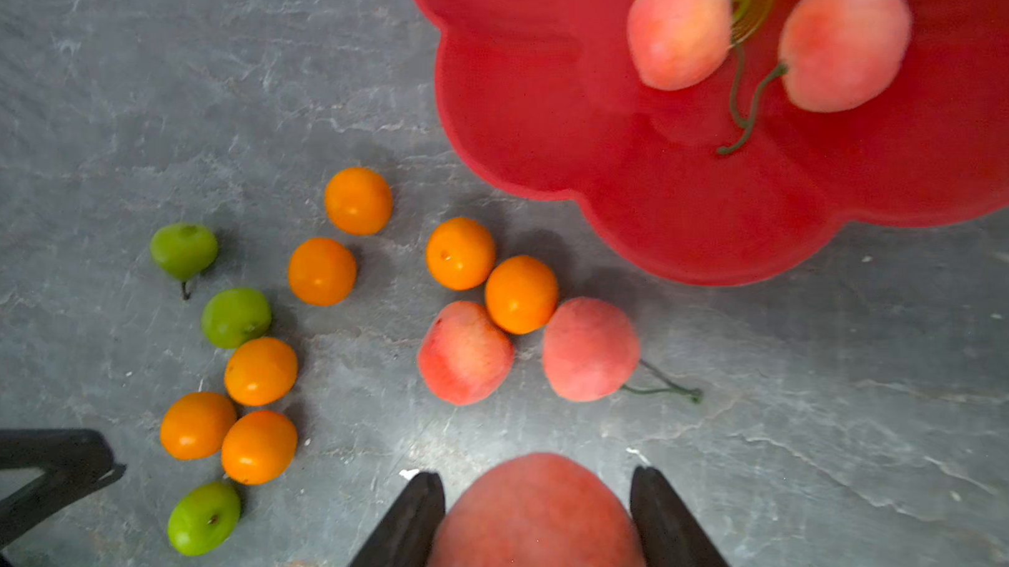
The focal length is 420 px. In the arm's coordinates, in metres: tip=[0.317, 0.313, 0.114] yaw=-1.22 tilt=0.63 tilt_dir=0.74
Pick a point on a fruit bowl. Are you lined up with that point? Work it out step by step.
Fruit bowl: at (533, 93)
Going straight down, the gripper lands at: (538, 491)
Error right in the picture ≈ -0.024 m
Error up in the picture ≈ 0.128 m
Picture right, in the arm's axes = (cos(yaw), sin(yaw)) = (cos(-1.22), sin(-1.22)) = (0.344, -0.939)
Picture up, in the arm's axes = (-sin(yaw), cos(yaw)) = (0.939, 0.344)
Move = error right × picture right + error up × picture up = -0.024 × (0.344, -0.939) + 0.128 × (0.939, 0.344) = (0.112, 0.067) m
New position = tip + move = (0.317, 0.313) + (0.112, 0.067) = (0.429, 0.380) m
Length of the move = √(0.112² + 0.067²) = 0.131 m
Lined up (within 0.02 m)? 0.131 ≥ 0.02, so no
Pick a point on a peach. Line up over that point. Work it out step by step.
Peach: at (533, 546)
Going straight down, the gripper lands at: (538, 491)
Error right in the picture ≈ 0.005 m
Error up in the picture ≈ -0.001 m
Picture right, in the arm's axes = (cos(yaw), sin(yaw)) = (cos(-1.22), sin(-1.22)) = (0.344, -0.939)
Picture up, in the arm's axes = (-sin(yaw), cos(yaw)) = (0.939, 0.344)
Move = error right × picture right + error up × picture up = 0.005 × (0.344, -0.939) + (-0.001) × (0.939, 0.344) = (0.001, -0.005) m
New position = tip + move = (0.317, 0.313) + (0.001, -0.005) = (0.318, 0.308) m
Length of the move = √(0.001² + (-0.005)²) = 0.005 m
Lined up already (within 0.02 m)? 0.005 < 0.02, so yes
